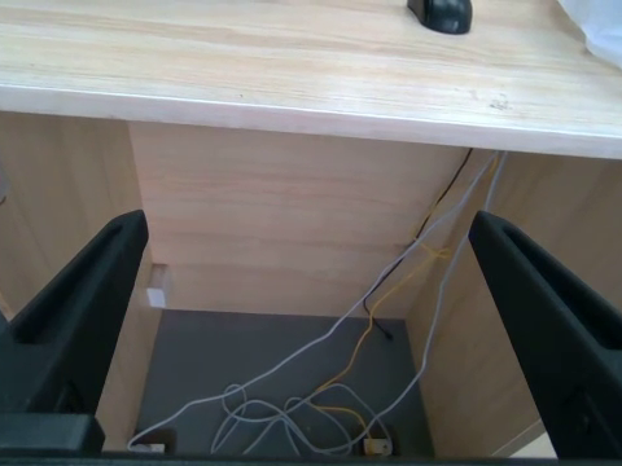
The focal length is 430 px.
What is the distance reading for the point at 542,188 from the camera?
73.8 centimetres

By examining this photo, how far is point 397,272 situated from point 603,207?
1.783 ft

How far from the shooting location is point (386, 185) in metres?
0.906

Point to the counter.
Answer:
(255, 78)

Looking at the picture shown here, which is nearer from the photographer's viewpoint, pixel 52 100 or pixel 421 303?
pixel 52 100

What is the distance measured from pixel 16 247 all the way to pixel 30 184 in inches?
2.84

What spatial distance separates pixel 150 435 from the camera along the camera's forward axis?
0.949m

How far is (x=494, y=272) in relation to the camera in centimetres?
12.6

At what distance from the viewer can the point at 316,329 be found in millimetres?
1184

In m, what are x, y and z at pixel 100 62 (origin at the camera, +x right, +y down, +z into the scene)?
(-0.157, -0.127, 0.305)

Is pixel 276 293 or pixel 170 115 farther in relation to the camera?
pixel 276 293

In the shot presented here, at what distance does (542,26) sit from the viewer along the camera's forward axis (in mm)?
448

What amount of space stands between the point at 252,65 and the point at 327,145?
50.7 centimetres

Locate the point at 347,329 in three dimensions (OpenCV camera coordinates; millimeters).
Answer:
(98, 273, 1198)

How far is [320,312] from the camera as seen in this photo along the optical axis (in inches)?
48.32

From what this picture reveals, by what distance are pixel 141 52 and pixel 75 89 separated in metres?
0.071

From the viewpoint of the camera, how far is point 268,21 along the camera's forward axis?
388mm

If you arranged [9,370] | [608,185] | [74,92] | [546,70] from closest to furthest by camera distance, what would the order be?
1. [9,370]
2. [74,92]
3. [546,70]
4. [608,185]
